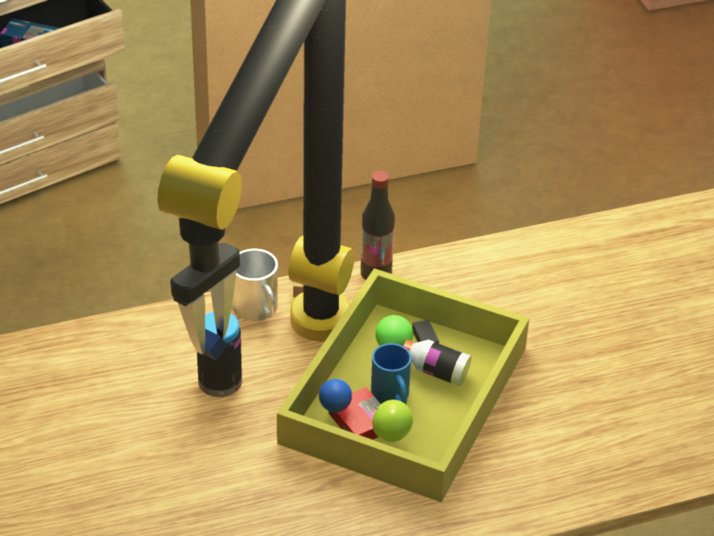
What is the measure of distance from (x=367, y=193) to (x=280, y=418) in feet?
5.541

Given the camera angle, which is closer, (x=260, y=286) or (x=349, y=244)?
(x=260, y=286)

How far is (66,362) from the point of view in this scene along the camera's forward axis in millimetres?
3106

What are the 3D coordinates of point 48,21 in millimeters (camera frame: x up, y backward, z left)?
(608, -4359, 762)

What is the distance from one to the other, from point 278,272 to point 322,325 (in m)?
1.185

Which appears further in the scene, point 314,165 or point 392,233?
point 392,233

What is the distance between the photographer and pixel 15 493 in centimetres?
287.9

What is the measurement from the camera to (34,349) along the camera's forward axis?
312.8 centimetres

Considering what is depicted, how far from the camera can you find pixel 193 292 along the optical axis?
253.8 centimetres

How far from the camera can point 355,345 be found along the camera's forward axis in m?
3.152

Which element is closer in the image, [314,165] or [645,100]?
[314,165]

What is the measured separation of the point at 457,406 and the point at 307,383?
0.879 ft

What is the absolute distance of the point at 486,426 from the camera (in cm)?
301.6

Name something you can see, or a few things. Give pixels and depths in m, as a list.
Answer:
- block (424, 331): 3.153 m

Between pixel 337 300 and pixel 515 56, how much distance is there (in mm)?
2051

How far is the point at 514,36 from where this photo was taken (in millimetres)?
5104

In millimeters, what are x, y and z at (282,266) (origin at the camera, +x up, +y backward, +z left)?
(3, -4332, 184)

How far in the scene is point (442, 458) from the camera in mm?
2857
